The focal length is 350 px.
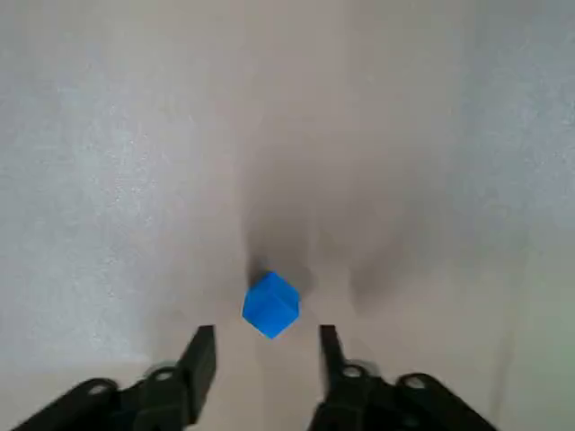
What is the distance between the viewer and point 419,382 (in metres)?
0.099

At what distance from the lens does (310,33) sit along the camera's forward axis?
13.5 cm

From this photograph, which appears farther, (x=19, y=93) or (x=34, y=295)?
(x=34, y=295)

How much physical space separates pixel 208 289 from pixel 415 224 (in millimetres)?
108

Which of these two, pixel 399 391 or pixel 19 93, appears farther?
pixel 19 93

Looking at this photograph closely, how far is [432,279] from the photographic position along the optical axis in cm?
17.7

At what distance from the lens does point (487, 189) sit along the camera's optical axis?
15.9 cm

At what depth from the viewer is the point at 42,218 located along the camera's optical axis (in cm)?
16.4

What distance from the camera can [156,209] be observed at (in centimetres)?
16.3

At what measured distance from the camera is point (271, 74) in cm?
14.1

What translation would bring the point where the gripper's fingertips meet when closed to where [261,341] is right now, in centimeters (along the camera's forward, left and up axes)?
(3.6, 0.6, -1.4)

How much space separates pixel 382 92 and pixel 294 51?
1.55 inches

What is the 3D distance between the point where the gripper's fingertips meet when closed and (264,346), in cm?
4.1

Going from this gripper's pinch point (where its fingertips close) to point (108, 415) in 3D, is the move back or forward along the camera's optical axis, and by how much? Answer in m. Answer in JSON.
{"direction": "back", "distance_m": 0.059}

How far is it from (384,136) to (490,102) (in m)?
0.045

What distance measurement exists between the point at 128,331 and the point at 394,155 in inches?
6.54

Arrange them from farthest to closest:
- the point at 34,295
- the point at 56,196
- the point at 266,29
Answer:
1. the point at 34,295
2. the point at 56,196
3. the point at 266,29

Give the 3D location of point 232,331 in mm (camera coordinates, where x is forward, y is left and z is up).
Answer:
(189, 31, -63)

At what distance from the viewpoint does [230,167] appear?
6.11 inches

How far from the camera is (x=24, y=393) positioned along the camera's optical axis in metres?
0.207

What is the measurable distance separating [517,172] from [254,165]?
11.9 centimetres

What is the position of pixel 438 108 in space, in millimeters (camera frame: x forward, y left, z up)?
(144, -63, 45)

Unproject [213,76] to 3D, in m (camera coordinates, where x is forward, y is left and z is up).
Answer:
(0.141, 0.031, 0.057)

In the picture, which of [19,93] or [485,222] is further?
[485,222]

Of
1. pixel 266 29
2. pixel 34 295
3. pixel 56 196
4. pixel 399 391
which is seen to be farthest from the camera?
pixel 34 295

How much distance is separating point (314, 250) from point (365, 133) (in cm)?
6.0

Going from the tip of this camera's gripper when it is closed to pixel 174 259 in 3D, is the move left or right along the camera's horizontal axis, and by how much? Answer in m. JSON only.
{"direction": "left", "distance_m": 0.048}
